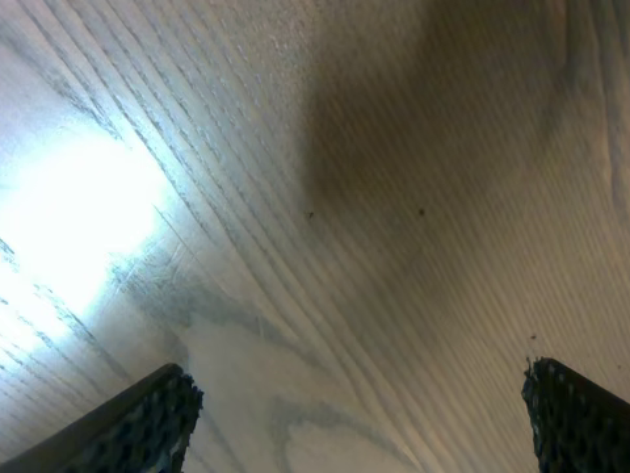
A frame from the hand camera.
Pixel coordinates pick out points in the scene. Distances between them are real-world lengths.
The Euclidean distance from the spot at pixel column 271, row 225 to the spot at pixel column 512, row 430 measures 208 millimetres.
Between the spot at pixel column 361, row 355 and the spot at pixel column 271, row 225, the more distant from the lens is the spot at pixel column 361, row 355.
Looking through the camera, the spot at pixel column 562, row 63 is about 188 millimetres away.
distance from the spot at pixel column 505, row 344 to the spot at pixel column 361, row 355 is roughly 87 millimetres
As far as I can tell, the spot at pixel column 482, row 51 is 182 millimetres from the camera.
